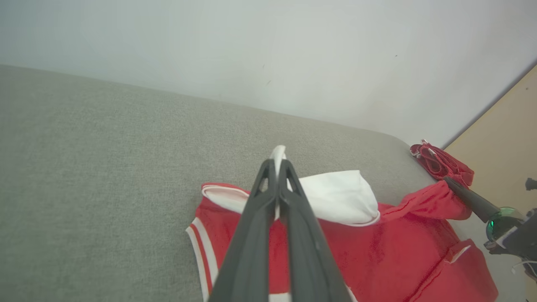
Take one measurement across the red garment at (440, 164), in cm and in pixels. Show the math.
Physical span ≈ 7.0 cm
Edge pixels: (433, 176), (448, 154)
Apparent span = √((448 − 433)² + (176 − 154)²) = 27 px
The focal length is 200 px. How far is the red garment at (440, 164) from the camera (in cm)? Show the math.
Depth = focal length × physical span ÷ apparent span = 200 × 7.0 ÷ 27 = 51.9 cm
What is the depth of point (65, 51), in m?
0.38
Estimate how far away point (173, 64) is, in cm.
46.8
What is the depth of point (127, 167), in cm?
19.8
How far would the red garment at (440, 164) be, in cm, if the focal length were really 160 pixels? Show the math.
Depth = focal length × physical span ÷ apparent span = 160 × 7.0 ÷ 27 = 41.5 cm
